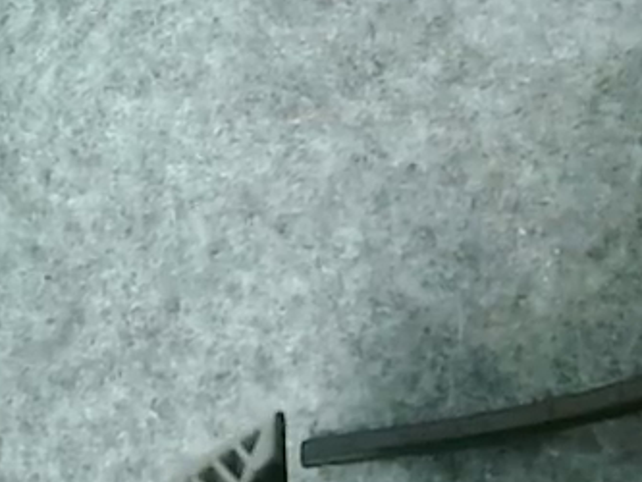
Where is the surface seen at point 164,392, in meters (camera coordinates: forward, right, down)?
(0.173, -0.031, 0.030)

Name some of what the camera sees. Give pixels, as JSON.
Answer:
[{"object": "black cable", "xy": [635, 388]}]

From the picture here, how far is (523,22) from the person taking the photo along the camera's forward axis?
0.541 feet

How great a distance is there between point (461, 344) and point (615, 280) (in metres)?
0.03

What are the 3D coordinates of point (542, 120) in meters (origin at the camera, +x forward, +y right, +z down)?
(0.159, 0.041, -0.022)

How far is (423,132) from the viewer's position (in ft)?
0.55

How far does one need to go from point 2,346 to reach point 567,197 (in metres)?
0.12

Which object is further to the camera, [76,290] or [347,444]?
[76,290]

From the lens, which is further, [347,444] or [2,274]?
[2,274]

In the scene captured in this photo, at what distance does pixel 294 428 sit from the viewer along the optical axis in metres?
0.16

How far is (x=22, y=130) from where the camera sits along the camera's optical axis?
20.1 centimetres

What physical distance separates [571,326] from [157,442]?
0.271 feet

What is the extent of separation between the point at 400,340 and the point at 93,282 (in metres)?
0.07

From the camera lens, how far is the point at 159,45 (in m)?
0.19

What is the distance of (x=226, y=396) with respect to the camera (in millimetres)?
168

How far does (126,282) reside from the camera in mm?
182

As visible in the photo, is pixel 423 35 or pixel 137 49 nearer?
pixel 423 35

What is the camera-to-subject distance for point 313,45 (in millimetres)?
180
